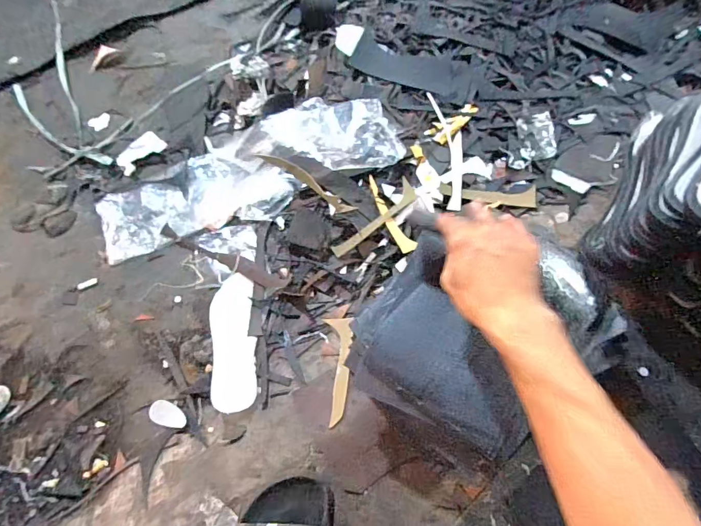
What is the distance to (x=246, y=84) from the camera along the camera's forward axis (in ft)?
2.60

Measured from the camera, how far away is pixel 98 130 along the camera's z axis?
2.649ft

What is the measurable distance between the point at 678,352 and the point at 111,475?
80.0cm

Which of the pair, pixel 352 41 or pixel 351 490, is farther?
pixel 352 41

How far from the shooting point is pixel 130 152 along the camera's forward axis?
0.78 m

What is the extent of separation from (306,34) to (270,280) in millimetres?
520

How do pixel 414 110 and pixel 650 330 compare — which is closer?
pixel 650 330

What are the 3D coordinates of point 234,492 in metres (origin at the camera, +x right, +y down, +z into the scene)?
(-0.149, 0.297, 0.530)

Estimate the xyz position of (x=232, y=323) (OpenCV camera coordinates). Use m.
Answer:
(-0.189, 0.097, 0.659)

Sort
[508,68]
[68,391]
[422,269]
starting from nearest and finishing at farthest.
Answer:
[422,269]
[68,391]
[508,68]

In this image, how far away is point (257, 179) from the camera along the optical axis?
2.409ft

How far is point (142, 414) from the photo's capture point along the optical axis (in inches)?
24.79

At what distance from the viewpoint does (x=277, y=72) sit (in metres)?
0.80

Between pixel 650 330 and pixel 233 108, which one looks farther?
pixel 233 108

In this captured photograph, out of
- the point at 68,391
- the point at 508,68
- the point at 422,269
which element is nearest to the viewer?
the point at 422,269

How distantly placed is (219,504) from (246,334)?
23.4cm

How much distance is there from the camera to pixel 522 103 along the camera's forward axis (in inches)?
28.54

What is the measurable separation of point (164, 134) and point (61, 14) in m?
0.42

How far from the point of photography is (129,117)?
80.8 centimetres

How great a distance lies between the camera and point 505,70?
0.74 meters

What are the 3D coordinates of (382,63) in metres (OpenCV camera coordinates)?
(0.065, -0.390, 0.788)

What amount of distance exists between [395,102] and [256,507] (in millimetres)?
687

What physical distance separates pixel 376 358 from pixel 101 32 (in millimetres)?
927
